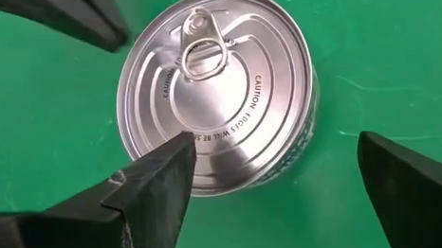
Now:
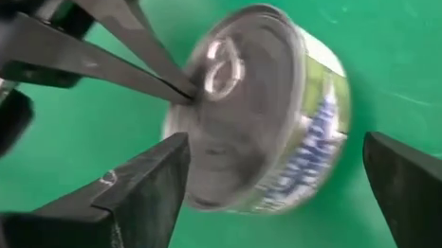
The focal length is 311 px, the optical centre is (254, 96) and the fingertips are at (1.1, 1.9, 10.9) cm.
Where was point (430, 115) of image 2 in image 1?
[369, 99]
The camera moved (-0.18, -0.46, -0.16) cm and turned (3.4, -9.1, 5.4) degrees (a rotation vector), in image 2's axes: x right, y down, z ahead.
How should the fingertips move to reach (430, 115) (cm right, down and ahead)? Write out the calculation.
Same point in image 1: (369, 99)
Lens distortion: small
Corrected for the turn = (369, 99) rotated by (-3.4, 9.1, -5.4) degrees = (430, 104)
Disparity in y = 104 − 115 = -11 px
Pixels from centre = 104 − 96 = 8 px
Depth = (focal length × move down − pixels from centre × move ahead) / disparity = (311 × (-0.46) − 8 × (-0.16)) / (-11) = (-143.06 − (-1.28)) / (-11) = -141.78 / (-11) = 12.9 cm
Right of the camera = (x − centre x) × depth / focal length = (430 − 254) × 12.9 / 311 = 7.3 cm
Down from the camera = (y − centre y) × depth / focal length = (115 − 96) × 12.9 / 311 = 0.8 cm
From the fingertips = (right, down, depth) − fingertips = (7.3, 0.8, 12.9) − (1.1, 1.9, 10.9) = (6.2, -1.1, 2.0) cm
Between the fingers? no
